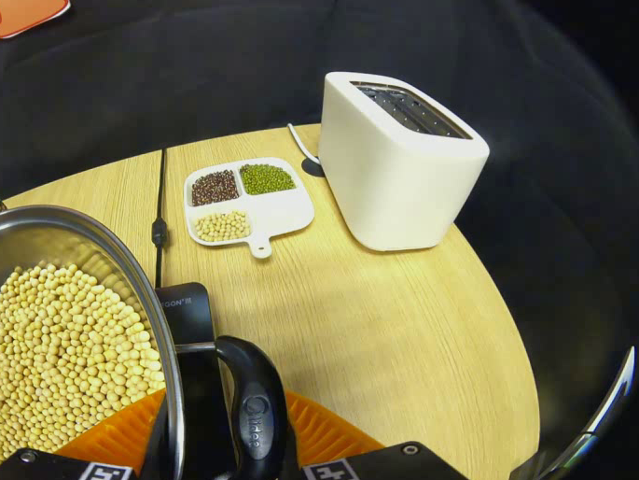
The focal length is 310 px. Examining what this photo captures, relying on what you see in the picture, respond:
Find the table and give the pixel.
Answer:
[408,329]

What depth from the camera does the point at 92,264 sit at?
0.461 ft

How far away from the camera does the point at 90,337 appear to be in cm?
13.1

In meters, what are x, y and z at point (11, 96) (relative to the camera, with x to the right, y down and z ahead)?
(-0.473, -0.312, 0.236)

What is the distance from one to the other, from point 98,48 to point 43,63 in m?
0.101

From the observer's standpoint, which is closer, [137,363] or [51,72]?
[137,363]

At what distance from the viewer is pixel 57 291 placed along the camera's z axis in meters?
0.138

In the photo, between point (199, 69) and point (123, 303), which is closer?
point (123, 303)

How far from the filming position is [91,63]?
0.284m

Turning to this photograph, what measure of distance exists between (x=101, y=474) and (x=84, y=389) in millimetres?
114

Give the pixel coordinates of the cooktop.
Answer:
(198,441)

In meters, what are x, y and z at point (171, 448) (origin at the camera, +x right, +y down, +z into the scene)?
(-0.044, 0.085, 0.070)

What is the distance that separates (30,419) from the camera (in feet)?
0.269

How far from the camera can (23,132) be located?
0.989 ft

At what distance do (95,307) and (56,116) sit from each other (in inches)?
18.28

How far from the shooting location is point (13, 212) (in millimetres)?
112

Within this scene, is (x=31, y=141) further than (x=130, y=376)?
Yes

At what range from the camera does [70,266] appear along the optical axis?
144 mm
